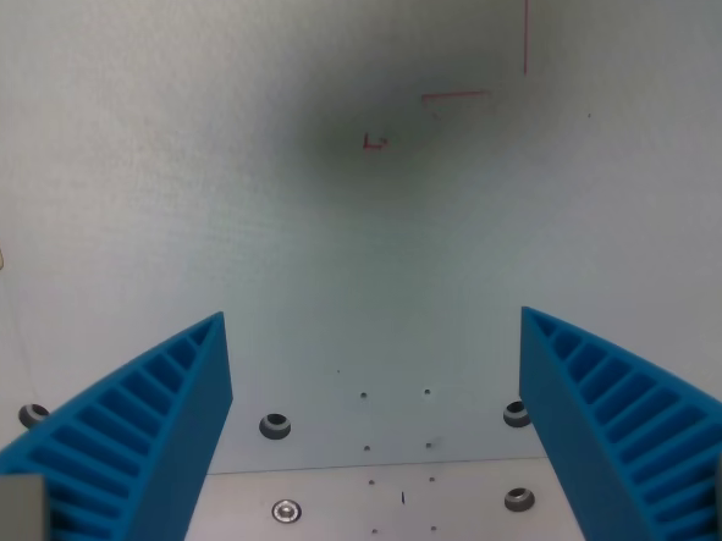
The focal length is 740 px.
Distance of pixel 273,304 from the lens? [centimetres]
38.7
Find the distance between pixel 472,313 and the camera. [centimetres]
39.3
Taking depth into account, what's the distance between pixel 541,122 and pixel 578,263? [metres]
0.079
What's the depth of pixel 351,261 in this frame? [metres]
0.376
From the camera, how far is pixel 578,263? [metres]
0.379
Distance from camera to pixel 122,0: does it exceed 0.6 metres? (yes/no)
No
